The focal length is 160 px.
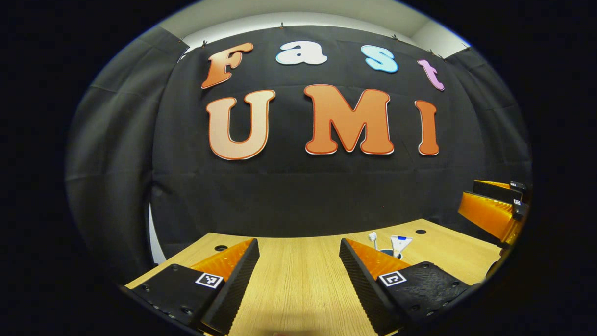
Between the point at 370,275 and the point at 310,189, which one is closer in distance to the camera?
the point at 370,275

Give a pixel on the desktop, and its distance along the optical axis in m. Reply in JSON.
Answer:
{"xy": [298, 288], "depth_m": 0.255}

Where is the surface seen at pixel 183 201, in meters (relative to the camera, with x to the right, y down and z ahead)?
(-0.474, 0.154, 0.506)

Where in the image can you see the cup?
(390, 251)

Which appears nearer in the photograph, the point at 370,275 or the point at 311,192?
the point at 370,275

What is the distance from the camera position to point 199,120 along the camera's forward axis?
47.6 cm

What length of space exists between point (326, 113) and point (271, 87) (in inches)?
8.41

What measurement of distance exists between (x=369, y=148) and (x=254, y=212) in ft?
1.528

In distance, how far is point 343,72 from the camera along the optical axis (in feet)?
1.526

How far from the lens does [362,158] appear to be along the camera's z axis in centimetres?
48.9

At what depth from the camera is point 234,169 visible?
0.492m

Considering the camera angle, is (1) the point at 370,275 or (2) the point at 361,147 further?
(2) the point at 361,147

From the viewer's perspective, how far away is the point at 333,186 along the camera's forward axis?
0.498 meters

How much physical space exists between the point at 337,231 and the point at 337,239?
3.8 centimetres

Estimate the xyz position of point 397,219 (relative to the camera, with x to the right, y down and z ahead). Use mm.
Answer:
(408, 238, 519)

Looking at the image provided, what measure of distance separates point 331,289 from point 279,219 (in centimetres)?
32.4

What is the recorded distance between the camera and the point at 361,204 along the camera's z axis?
0.507 meters

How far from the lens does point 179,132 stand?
48.0 cm

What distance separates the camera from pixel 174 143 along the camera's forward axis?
19.01 inches
